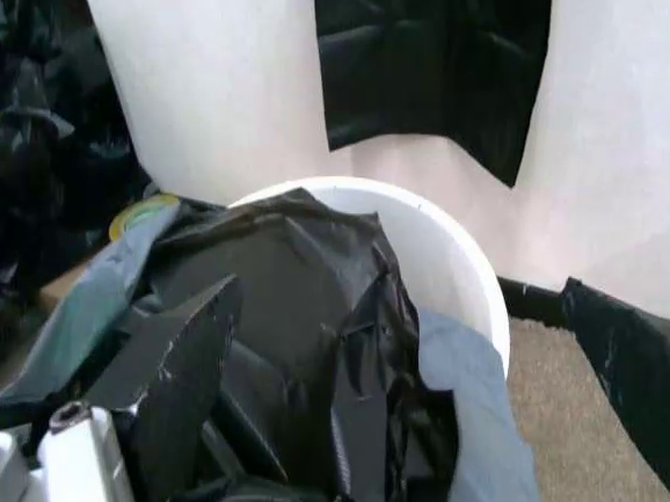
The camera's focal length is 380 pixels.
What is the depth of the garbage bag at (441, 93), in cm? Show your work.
Real size ~ 25.4 cm
Opposite edges: (323, 93), (536, 93)
Size in the image = 536 - 323 = 213 px
Depth = focal length * real size / size in the image = 380 * 25.4 / 213 = 45.3 cm
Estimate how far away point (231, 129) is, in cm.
65.3
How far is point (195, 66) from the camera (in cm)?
61.8
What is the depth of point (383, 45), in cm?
47.3
